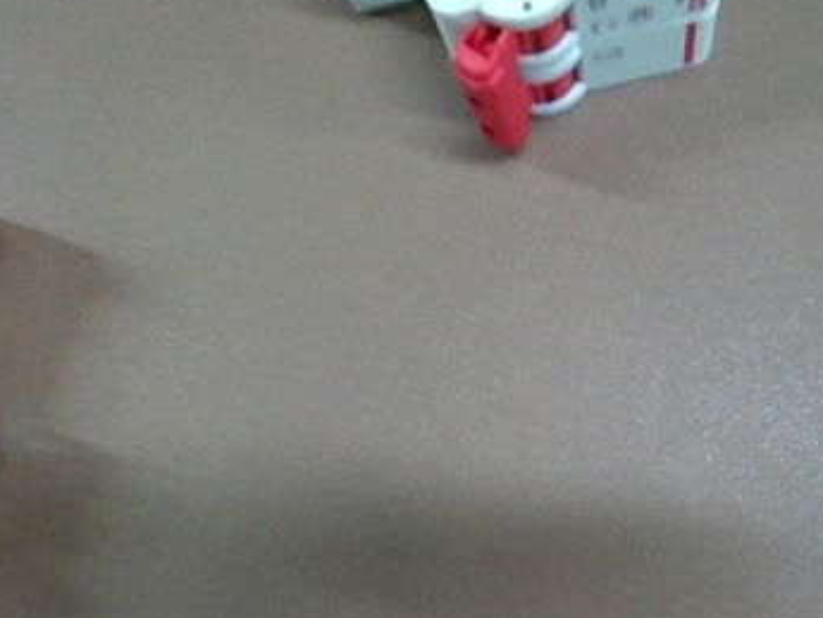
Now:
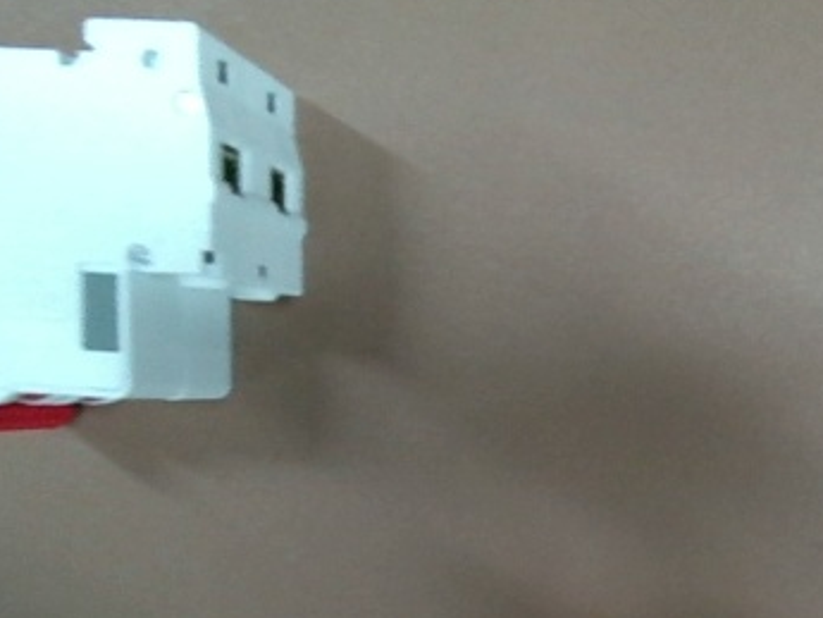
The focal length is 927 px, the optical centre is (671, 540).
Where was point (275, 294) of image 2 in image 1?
out of view
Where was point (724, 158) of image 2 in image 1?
out of view
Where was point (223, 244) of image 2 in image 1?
out of view
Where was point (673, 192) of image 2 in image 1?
out of view
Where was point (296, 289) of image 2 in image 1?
out of view
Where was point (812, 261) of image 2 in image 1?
out of view
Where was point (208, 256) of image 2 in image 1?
out of view
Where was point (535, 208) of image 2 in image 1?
out of view
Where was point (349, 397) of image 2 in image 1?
out of view
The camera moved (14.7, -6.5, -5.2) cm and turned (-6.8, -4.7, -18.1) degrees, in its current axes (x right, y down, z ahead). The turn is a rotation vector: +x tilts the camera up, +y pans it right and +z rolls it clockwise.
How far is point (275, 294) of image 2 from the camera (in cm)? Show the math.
Same point in image 1: out of view, so can't triangulate
Depth ≈ 19.0 cm
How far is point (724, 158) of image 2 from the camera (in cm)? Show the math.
Same point in image 1: out of view, so can't triangulate
Depth ≈ 18.6 cm
